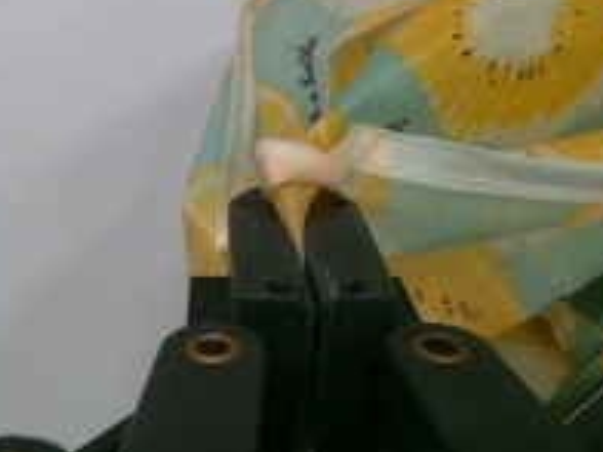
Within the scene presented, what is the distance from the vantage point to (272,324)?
84 mm

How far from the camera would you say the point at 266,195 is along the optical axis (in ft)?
0.398

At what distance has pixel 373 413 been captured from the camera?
0.084 m

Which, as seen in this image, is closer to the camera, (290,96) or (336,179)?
(336,179)

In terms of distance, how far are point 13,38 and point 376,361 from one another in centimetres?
22.8

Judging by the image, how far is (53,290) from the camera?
0.638ft

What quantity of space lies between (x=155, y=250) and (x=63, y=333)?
0.037 metres

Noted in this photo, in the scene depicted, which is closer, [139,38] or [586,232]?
[586,232]

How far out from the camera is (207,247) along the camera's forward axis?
0.134 metres

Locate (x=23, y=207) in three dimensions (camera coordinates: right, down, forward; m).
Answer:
(-0.092, -0.006, 0.210)

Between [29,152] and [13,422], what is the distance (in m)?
0.094

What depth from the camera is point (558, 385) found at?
7.06 inches

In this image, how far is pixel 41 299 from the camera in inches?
7.59

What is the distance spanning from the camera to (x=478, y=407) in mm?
67

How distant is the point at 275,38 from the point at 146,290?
0.268 feet

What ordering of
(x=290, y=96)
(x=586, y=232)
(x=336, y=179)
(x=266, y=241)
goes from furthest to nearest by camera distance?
1. (x=290, y=96)
2. (x=586, y=232)
3. (x=336, y=179)
4. (x=266, y=241)

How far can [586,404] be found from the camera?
17.8cm

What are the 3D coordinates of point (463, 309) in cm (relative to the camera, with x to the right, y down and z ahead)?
(3.3, 1.7, 14.4)

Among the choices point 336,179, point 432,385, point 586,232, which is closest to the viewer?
point 432,385

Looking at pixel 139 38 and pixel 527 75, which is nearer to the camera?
pixel 527 75

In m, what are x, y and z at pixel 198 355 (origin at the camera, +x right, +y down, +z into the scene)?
(-0.012, 0.014, 0.074)

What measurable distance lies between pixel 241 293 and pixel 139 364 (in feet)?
0.366

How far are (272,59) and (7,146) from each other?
0.358 feet
